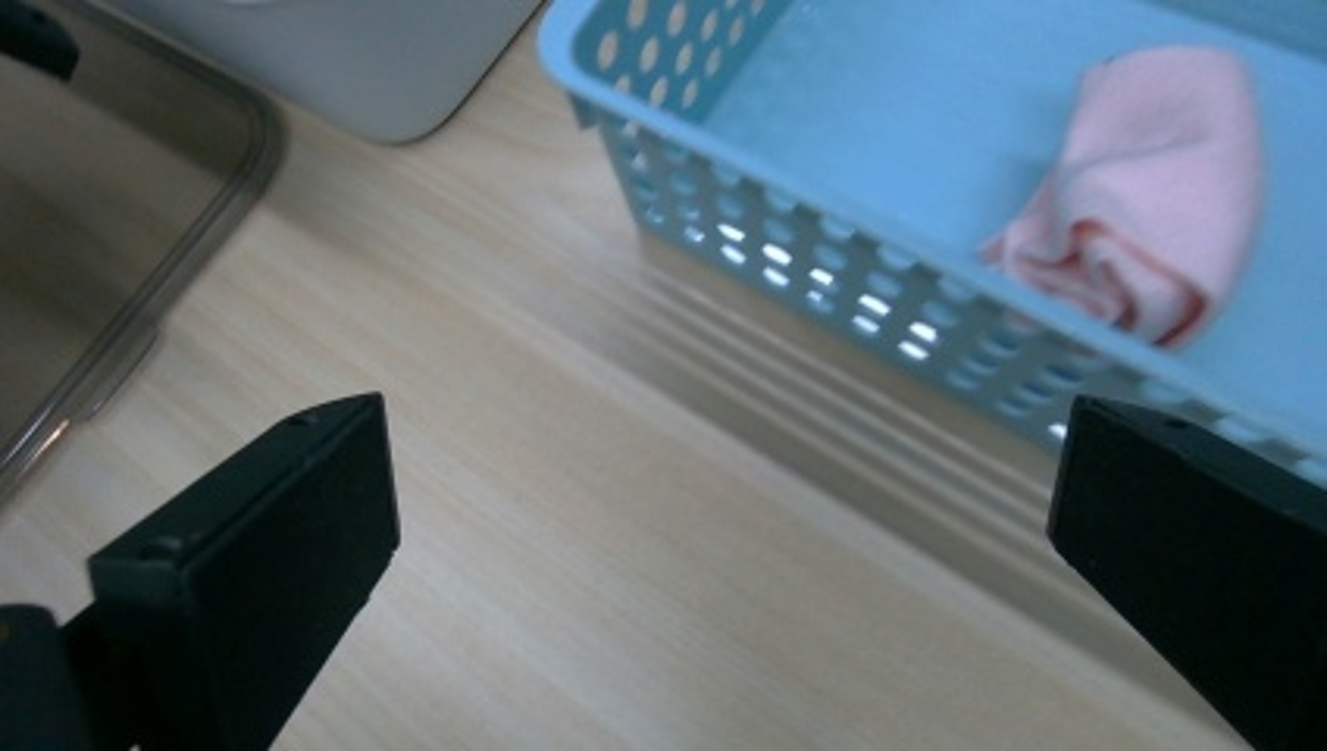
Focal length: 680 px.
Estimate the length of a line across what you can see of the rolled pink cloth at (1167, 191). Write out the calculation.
Actual size: about 5.5 cm
Edges: (1067, 134), (1249, 238)
Size in pixels = sqrt((1249 - 1067)^2 + (238 - 134)^2) = 210 px
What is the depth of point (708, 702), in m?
0.193
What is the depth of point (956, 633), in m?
0.191
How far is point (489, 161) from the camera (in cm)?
25.7
